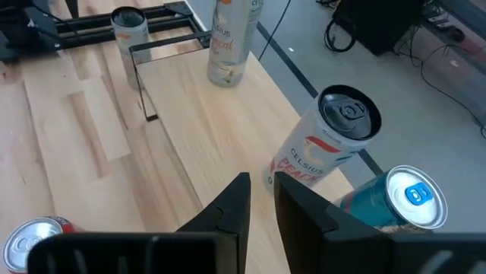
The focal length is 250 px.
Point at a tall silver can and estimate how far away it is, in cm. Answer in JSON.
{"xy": [237, 12], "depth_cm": 27.9}
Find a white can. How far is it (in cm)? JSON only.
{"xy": [338, 126], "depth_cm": 19.4}
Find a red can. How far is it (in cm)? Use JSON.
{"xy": [41, 227], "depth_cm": 27.4}
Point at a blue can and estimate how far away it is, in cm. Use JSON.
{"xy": [397, 202], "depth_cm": 19.3}
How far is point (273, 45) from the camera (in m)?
2.071
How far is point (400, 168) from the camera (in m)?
0.208
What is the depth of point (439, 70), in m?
2.285
